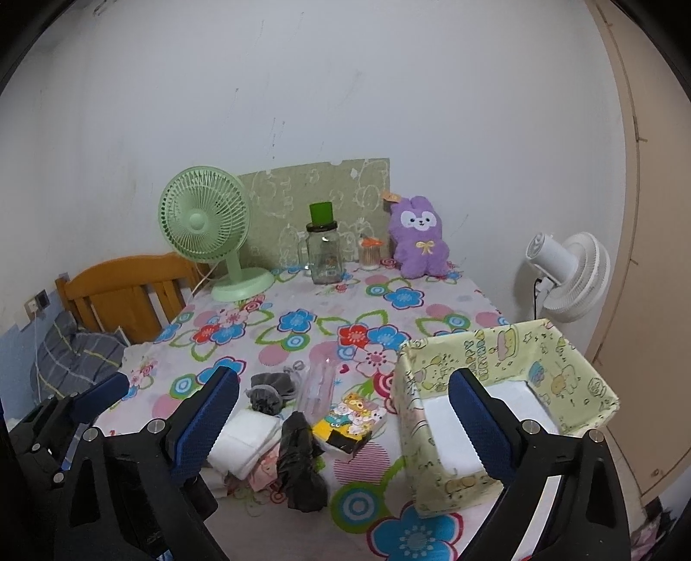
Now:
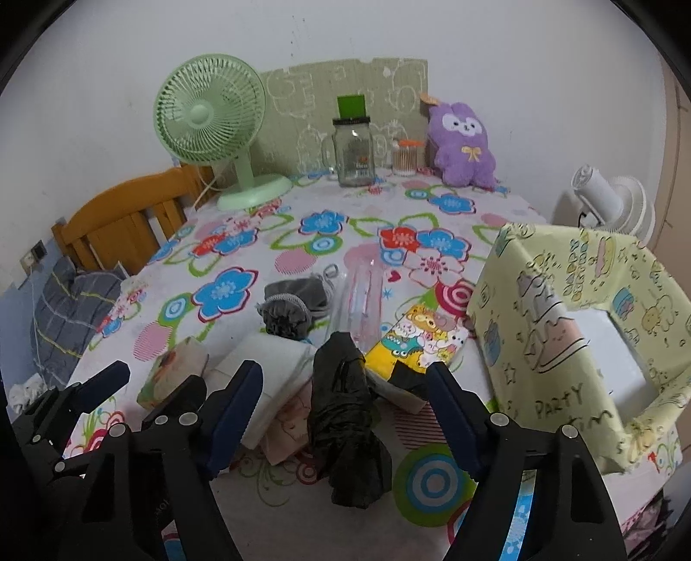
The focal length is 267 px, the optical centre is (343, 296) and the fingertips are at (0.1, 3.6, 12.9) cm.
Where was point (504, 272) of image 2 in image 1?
[399, 374]
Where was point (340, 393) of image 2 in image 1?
[293, 446]
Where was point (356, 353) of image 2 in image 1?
[305, 425]
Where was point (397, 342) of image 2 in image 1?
[334, 418]
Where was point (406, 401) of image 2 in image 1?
[339, 454]
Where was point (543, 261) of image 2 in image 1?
[441, 360]
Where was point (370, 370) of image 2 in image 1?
[316, 435]
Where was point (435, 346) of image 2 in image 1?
[361, 420]
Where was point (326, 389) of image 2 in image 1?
[286, 445]
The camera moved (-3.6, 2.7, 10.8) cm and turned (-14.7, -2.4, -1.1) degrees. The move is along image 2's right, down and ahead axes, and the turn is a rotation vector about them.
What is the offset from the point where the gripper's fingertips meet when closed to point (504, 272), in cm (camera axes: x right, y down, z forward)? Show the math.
Match in image 1: (399, 374)
Lens distortion: too large to triangulate
Depth by eye ≈ 14.6 cm
Right of the camera ≈ 10.2 cm
Down from the camera ≈ -1.5 cm
Offset = (right, down, depth) - fingertips = (10.2, -1.5, 14.6) - (0.1, 3.6, 12.9) = (10.1, -5.1, 1.7) cm
Would the fingertips close on that exact spot? no
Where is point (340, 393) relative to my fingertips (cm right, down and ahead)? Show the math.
Match in image 1: (293, 446)
Lens distortion: too large to triangulate
Depth by eye ≈ 13.6 cm
Right of the camera ≈ -0.2 cm
Down from the camera ≈ 5.2 cm
Offset = (right, down, depth) - fingertips = (-0.2, 5.2, 13.6) - (0.1, 3.6, 12.9) = (-0.3, 1.6, 0.7) cm
Would the fingertips close on that exact spot? maybe
